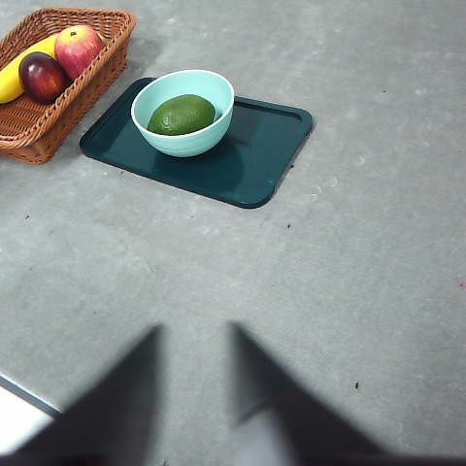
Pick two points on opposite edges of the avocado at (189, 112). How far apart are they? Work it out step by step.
Actual size: about 7.9 cm
Endpoints: (147, 123), (213, 107)
Apparent size = sqrt((213 - 147)^2 + (123 - 107)^2) = 68 px
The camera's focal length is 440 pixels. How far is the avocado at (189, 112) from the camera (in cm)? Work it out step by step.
Depth = focal length * actual size / apparent size = 440 * 7.9 / 68 = 51.1 cm
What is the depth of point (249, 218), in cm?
46.3
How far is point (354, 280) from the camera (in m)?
0.401
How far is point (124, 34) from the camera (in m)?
0.606
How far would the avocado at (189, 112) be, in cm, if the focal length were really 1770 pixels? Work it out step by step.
Depth = focal length * actual size / apparent size = 1770 * 7.9 / 68 = 205.6 cm
